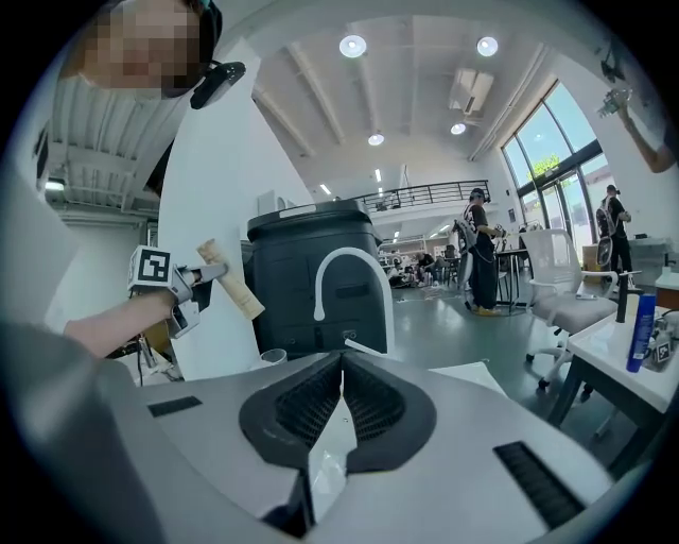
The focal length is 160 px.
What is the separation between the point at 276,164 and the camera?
2.163m

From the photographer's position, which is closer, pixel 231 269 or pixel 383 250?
pixel 231 269

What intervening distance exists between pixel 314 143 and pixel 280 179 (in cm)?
375.1

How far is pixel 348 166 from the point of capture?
4.984 metres

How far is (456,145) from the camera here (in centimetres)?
382.9

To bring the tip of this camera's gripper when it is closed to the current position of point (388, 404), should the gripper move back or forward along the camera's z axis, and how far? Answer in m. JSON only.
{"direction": "back", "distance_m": 0.047}

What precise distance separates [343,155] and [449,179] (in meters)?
3.744

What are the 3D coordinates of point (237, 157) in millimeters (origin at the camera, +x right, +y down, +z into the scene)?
(-433, -478, 508)

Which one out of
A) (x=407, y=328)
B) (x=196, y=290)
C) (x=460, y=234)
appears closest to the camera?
(x=196, y=290)

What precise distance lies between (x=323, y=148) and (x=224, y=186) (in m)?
5.940

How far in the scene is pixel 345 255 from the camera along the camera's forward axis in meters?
0.571

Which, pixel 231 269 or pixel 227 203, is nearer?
pixel 231 269

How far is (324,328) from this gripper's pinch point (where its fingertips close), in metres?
0.492

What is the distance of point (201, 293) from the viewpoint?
10.19 inches

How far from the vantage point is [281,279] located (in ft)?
1.891

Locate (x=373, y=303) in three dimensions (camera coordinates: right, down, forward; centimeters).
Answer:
(12.0, 11.3, 58.5)

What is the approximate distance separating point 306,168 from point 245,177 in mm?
4557

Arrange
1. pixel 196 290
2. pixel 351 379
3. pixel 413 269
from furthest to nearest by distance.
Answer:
pixel 413 269 → pixel 196 290 → pixel 351 379

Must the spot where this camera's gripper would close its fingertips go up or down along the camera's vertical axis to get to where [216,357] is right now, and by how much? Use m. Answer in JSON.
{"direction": "down", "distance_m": 0.207}

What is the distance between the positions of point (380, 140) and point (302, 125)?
7.944ft

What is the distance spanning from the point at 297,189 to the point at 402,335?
2.980m

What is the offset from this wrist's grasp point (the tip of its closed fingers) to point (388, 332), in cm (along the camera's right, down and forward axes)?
(9.7, 6.0, 18.4)

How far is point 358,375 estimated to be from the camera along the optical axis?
0.274 feet

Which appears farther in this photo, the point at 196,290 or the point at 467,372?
the point at 467,372

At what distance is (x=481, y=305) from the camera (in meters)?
1.674

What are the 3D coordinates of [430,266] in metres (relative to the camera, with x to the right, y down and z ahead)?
(2.371, -0.188, 3.978)

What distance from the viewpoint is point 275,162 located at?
6.986ft
